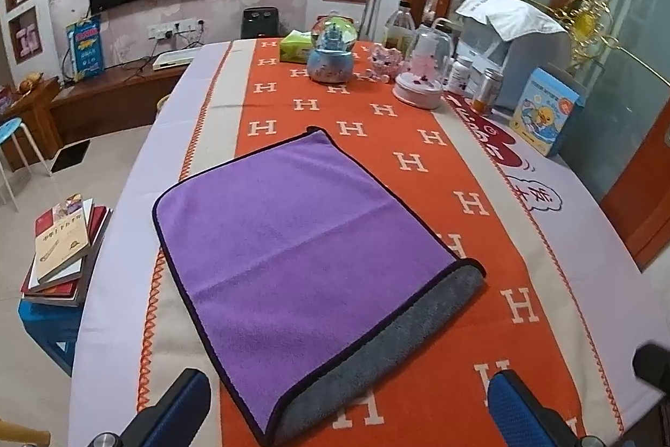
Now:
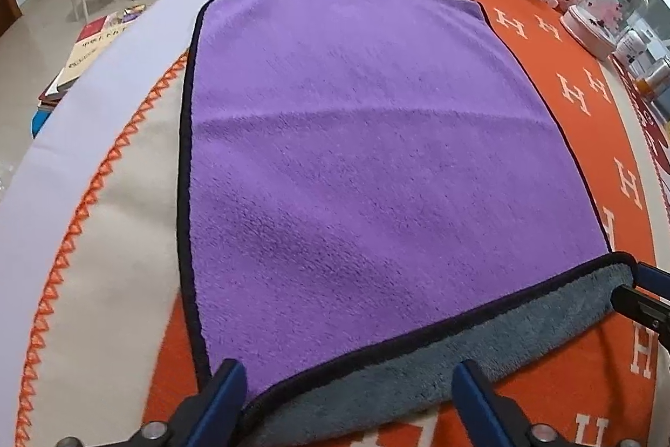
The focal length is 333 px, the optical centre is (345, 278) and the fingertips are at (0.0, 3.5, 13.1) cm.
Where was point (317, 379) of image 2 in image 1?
[297, 392]
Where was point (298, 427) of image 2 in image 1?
[298, 419]
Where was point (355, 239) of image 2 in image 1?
[291, 325]
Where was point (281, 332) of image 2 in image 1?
[274, 379]
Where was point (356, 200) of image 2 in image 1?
[284, 306]
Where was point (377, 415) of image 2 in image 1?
[337, 401]
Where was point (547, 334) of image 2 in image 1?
[417, 330]
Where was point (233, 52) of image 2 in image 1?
[189, 244]
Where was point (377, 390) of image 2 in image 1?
[330, 388]
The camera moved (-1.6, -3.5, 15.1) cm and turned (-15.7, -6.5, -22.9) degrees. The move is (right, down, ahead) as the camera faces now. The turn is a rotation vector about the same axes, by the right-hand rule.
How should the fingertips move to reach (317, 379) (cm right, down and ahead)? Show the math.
Match in image 1: (297, 392)
Lens distortion: small
Corrected for the turn = (297, 392) rotated by (15.7, 6.5, 22.9) degrees = (315, 280)
Shift in y = 280 − 379 = -99 px
Pixels from centre = 280 − 278 = 2 px
Depth = (focal length × move down − pixels from centre × move ahead) ÷ shift = (333 × (-3.5) − 2 × 15.1) ÷ (-99) = (-1165.5 − 30.2) ÷ (-99) = -1195.7 ÷ (-99) = 12.1 cm
Right of the camera = (x − centre x) × depth ÷ focal length = (317 − 345) × 12.1 ÷ 333 = -1.0 cm
Down from the camera = (y − centre y) × depth ÷ focal length = (379 − 278) × 12.1 ÷ 333 = 3.7 cm
From the fingertips = (right, down, depth) − fingertips = (-1.0, 3.7, 12.1) − (0.0, 3.5, 13.1) = (-1.0, 0.2, -1.0) cm
Between the fingers? yes
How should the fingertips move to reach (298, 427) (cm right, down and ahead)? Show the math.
Match in image 1: (298, 419)
Lens distortion: small
Corrected for the turn = (298, 419) rotated by (15.7, 6.5, 22.9) degrees = (307, 302)
Shift in y = 302 − 427 = -125 px
Pixels from centre = 302 − 278 = 24 px
Depth = (focal length × move down − pixels from centre × move ahead) ÷ shift = (333 × (-3.5) − 24 × 15.1) ÷ (-125) = (-1165.5 − 362.4) ÷ (-125) = -1527.9 ÷ (-125) = 12.2 cm
Right of the camera ≈ -1.9 cm
Down from the camera ≈ 5.9 cm
From the fingertips = (right, down, depth) − fingertips = (-1.9, 5.9, 12.2) − (0.0, 3.5, 13.1) = (-1.9, 2.4, -0.9) cm
Between the fingers? no
